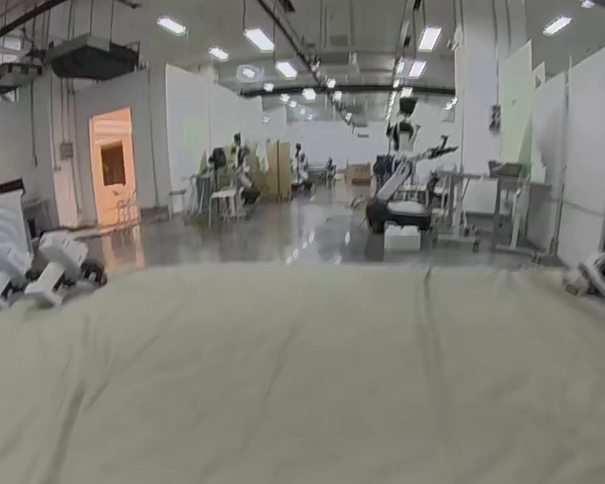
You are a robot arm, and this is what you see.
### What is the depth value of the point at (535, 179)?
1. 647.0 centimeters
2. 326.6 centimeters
2

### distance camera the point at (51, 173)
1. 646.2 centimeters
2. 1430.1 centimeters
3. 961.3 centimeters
1

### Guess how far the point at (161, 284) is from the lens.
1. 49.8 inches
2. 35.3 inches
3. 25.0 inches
2

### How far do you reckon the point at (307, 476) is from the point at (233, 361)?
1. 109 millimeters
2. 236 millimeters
2

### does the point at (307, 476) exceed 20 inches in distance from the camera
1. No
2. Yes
1

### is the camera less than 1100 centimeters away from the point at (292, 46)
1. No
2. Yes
2

